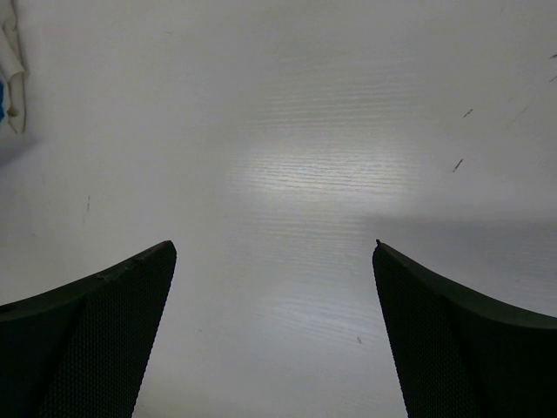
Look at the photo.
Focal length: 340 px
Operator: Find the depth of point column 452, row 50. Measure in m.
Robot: Close to 0.235 metres.
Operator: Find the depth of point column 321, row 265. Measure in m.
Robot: Close to 0.293 metres.
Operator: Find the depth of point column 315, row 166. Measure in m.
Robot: Close to 0.289 metres.
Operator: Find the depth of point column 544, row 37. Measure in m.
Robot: Close to 0.212 metres.
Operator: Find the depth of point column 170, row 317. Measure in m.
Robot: Close to 0.384 metres.
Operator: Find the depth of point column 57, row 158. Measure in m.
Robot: Close to 0.463 metres.
